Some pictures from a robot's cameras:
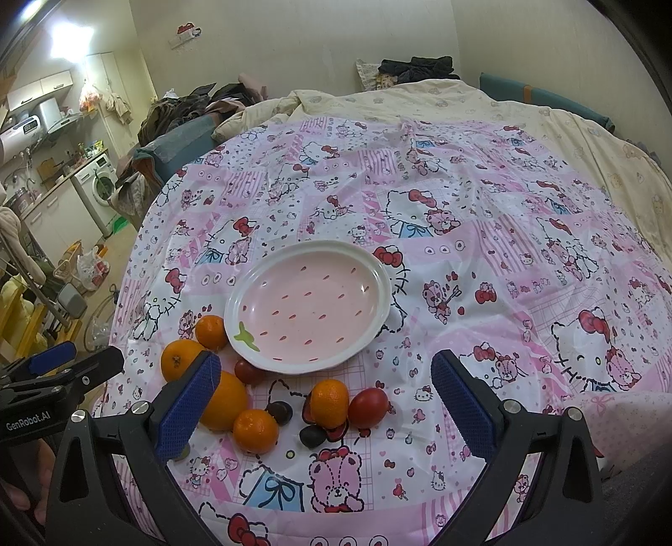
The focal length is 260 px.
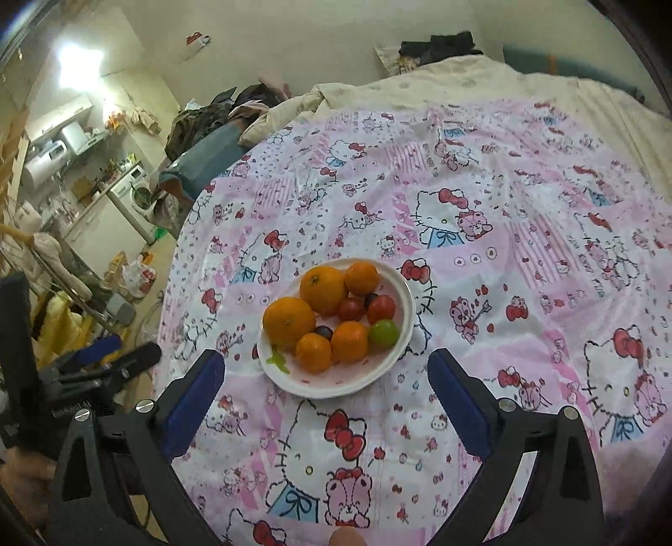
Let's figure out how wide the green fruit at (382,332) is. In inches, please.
About 1.3 inches
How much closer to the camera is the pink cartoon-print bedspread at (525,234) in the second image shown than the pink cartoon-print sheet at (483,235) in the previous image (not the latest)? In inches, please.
2.1 inches
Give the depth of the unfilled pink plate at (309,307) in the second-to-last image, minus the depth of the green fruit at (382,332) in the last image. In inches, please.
2.5 inches
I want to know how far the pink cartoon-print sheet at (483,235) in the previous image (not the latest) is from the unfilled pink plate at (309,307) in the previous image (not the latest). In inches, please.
About 10.4 inches
